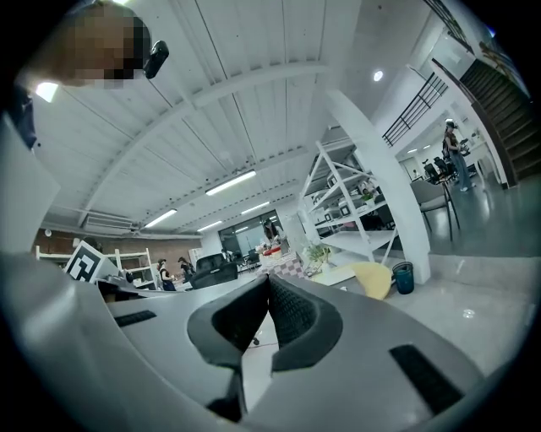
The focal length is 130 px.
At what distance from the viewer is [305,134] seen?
2507 millimetres

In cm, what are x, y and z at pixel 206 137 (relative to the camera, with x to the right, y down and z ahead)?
(-103.1, -119.2, 175.7)

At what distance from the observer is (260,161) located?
2.942m

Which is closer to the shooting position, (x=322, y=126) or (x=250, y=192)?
(x=322, y=126)

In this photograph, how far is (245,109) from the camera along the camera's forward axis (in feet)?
5.029

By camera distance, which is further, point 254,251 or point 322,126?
point 254,251

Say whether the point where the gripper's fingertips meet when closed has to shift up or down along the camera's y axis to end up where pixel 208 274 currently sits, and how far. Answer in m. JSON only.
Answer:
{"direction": "down", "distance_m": 0.580}

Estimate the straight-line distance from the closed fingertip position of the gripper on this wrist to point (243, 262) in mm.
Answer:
5363

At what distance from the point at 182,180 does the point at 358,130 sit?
327.6cm

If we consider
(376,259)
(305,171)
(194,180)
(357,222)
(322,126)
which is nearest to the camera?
(357,222)

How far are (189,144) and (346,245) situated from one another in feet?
9.782

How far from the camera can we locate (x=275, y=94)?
1.447 metres

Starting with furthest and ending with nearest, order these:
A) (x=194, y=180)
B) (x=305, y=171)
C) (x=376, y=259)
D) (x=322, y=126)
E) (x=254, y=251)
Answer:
(x=254, y=251) → (x=305, y=171) → (x=194, y=180) → (x=322, y=126) → (x=376, y=259)

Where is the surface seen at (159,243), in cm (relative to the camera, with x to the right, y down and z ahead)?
(-430.7, 121.5, 393.7)

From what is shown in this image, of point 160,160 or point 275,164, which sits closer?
point 160,160

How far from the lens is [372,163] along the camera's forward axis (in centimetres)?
119.4

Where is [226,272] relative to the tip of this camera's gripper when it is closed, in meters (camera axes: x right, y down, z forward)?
(-0.471, 0.602, 1.168)

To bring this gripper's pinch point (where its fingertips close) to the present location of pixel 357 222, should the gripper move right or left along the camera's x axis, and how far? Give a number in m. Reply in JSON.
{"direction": "right", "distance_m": 0.922}

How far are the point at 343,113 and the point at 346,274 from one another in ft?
5.994

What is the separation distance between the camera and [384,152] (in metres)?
1.052

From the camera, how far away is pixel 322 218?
20.506 ft

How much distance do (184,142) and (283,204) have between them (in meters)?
4.495

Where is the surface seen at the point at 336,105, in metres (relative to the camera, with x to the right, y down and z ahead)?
(0.878, -1.432, 1.294)

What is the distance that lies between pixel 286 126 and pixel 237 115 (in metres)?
0.965

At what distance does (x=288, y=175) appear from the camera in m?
4.270

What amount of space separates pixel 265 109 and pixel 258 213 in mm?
4073

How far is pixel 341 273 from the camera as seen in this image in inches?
26.00
